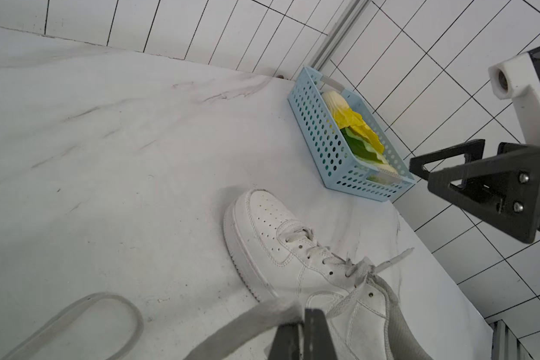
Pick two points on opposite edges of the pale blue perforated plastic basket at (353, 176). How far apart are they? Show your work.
True span: about 30.6 cm
Edges: (299, 75), (382, 200)
Span in the image = sqrt((382 - 299)^2 + (200 - 75)^2) = 150 px
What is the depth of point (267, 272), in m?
0.293
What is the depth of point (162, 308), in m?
0.250
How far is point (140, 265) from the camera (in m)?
0.261
